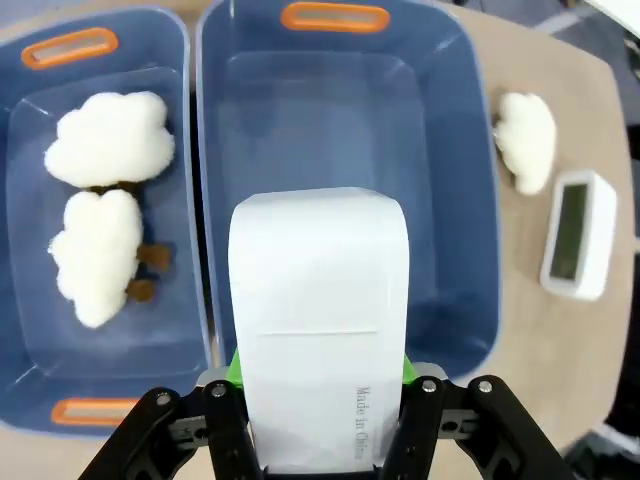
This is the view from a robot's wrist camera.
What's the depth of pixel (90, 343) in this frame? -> 25.9 centimeters
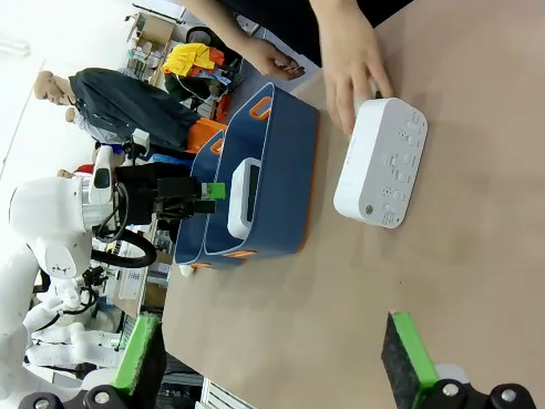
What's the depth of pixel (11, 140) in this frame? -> 369.4 centimeters
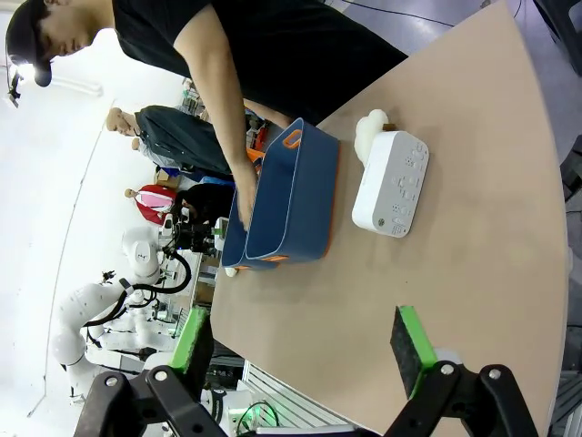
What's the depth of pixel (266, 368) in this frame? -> 68.1 centimeters
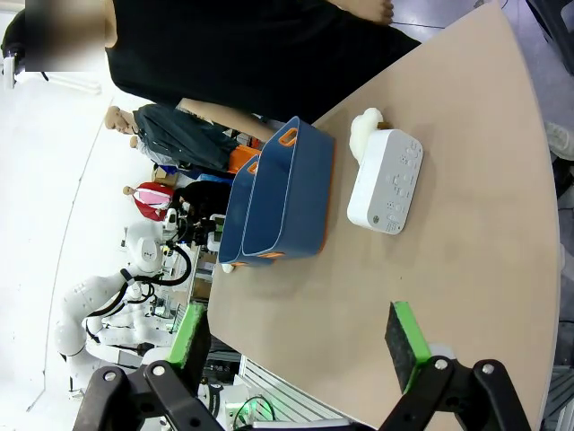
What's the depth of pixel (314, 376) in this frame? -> 50.6 centimeters
